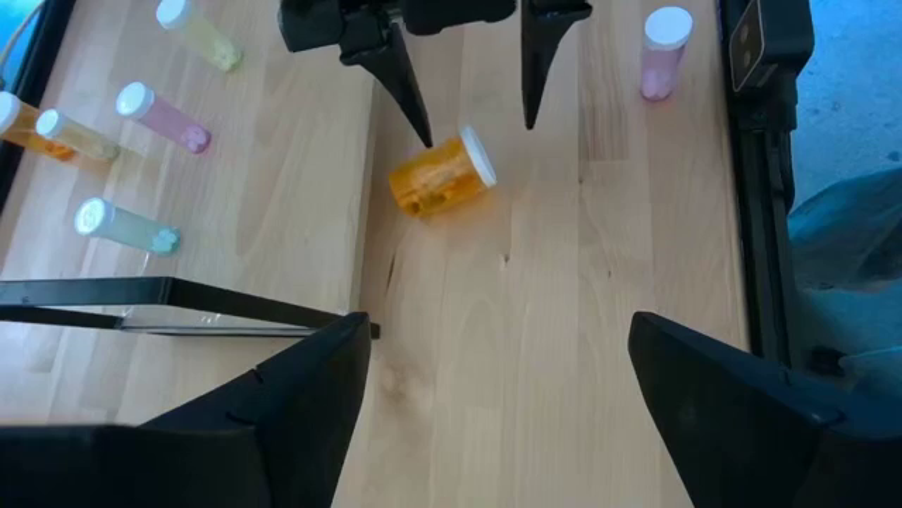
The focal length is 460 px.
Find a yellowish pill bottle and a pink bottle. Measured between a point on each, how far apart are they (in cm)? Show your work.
Yellowish pill bottle: pixel (446, 175), depth ≈ 31.4 cm
Pink bottle: pixel (143, 106), depth ≈ 32.2 cm
Gap across the image ≈ 22.2 cm
Depth gap = 32.2 - 31.4 = 0.8 cm
Distance = sqrt(gap across the image^2 + depth gap^2) = sqrt(22.2^2 + 0.8^2) = 22.2 cm
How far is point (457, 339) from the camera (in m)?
0.318
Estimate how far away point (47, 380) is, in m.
0.417
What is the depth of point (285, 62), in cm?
37.6
